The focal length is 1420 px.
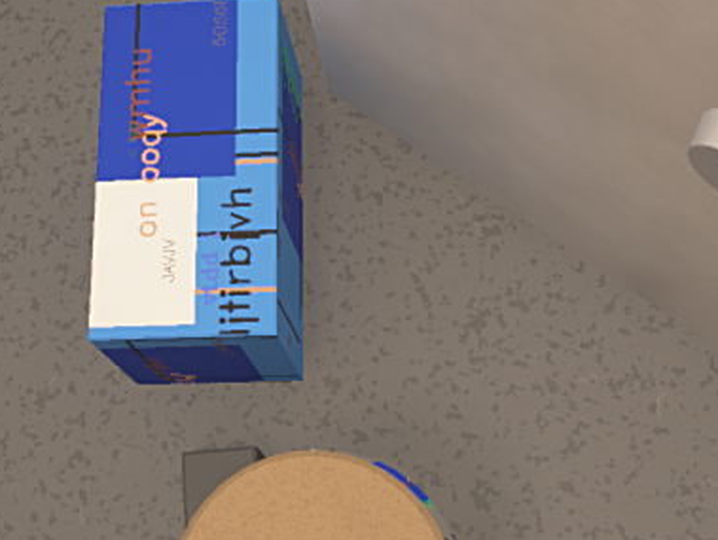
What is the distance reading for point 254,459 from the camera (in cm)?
51.6

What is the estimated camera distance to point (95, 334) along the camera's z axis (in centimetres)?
48.2

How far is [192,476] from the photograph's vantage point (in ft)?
1.690

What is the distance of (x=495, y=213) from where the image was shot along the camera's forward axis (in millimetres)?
562

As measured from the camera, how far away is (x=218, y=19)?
512 mm

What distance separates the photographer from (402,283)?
21.95 inches

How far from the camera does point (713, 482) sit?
528 mm

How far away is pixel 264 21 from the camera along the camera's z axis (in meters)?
0.510
